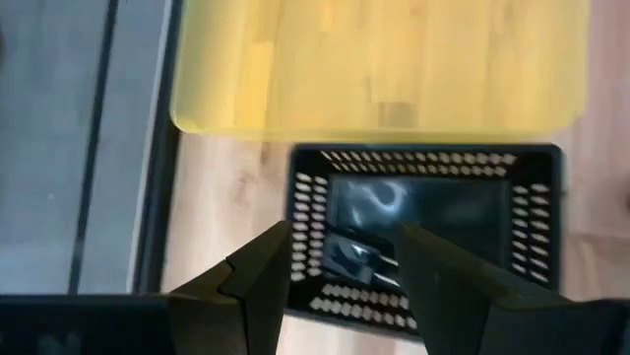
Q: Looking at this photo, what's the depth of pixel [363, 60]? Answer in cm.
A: 25.9 centimetres
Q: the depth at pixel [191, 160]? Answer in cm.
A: 31.1 centimetres
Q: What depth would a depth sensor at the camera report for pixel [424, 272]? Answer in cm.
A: 8.3 centimetres
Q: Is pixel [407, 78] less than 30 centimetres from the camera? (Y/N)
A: Y
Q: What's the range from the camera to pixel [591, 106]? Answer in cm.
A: 20.2 centimetres
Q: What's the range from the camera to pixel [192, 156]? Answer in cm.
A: 31.1 centimetres
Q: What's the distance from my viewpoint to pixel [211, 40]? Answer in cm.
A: 27.1 centimetres
